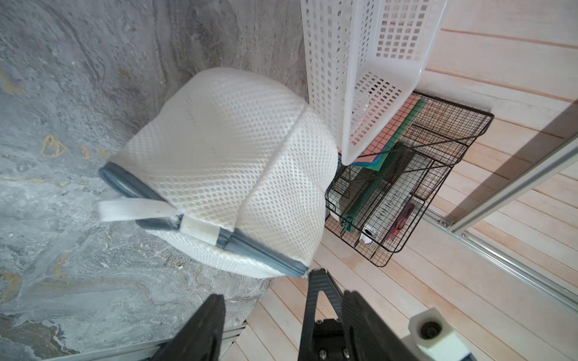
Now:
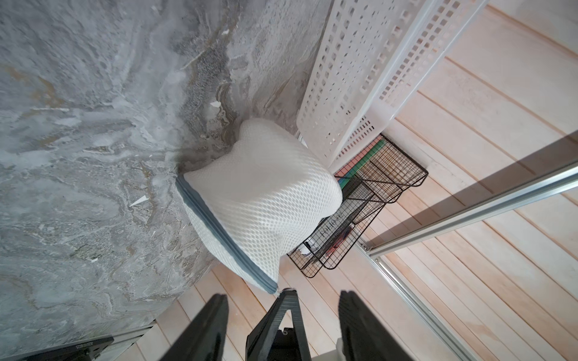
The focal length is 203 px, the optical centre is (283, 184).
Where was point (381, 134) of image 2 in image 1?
[418, 93]
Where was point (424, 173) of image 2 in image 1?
[489, 117]
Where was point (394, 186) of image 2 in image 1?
[455, 144]
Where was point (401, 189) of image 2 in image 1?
[465, 144]
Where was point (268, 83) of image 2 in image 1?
hidden
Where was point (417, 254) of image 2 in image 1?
[518, 218]
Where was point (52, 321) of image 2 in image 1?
[167, 316]
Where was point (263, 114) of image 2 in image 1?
hidden
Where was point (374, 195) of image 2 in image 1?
[433, 161]
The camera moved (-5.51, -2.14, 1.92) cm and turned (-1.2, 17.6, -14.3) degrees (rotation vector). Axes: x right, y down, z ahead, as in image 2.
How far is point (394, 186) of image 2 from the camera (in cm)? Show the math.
Same point in image 1: (455, 144)
Lens distortion: small
With the camera's turn undone = (455, 144) rotated by (1.2, -17.6, 14.3) degrees = (372, 176)
Shift in x = 372 - 394 = -22 px
Pixels from centre = 372 - 283 = 89 px
Depth = (focal length * move right - pixels from centre * move ahead) / shift = (203 * (-5.51) - 89 * 1.92) / (-22) = (-1118.53 - 170.88) / (-22) = -1289.41 / (-22) = 58.6 cm
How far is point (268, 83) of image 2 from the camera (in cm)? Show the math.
Same point in image 1: hidden, so can't triangulate
Depth ≈ 24.3 cm
